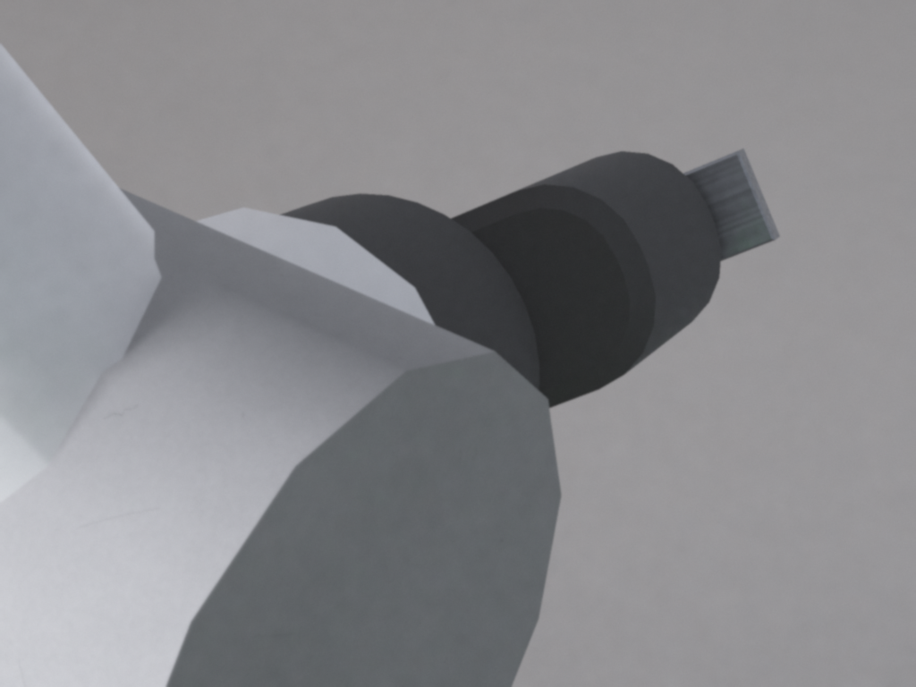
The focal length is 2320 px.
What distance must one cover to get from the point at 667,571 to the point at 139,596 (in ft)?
6.655

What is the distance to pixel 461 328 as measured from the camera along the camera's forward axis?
39.5cm

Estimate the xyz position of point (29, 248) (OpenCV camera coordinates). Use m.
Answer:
(-0.050, -0.011, 0.269)

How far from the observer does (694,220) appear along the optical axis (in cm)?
46.2

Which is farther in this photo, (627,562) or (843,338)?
(843,338)

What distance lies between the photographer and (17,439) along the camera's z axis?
27.1 cm

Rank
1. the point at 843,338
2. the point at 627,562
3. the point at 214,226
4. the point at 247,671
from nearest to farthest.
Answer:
the point at 247,671
the point at 214,226
the point at 627,562
the point at 843,338

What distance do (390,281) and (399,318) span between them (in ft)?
0.235

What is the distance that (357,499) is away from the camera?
0.282 m

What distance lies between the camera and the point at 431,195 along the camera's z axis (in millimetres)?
2786

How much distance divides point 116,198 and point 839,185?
2574mm

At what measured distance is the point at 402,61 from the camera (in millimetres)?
3036

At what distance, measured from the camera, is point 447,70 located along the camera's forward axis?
9.906ft

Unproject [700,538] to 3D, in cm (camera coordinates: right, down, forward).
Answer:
(24.2, 19.4, 230.6)

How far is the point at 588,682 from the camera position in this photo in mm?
2145

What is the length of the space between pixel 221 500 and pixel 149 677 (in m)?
0.022

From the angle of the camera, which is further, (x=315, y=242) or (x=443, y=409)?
(x=315, y=242)

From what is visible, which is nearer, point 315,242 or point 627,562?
point 315,242

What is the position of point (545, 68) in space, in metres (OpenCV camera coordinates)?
(0.114, -0.359, 3.027)

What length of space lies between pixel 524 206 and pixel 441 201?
235.4 cm

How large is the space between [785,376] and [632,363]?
2.113m

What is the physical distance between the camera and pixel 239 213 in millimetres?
378

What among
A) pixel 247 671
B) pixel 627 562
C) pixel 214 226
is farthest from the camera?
pixel 627 562
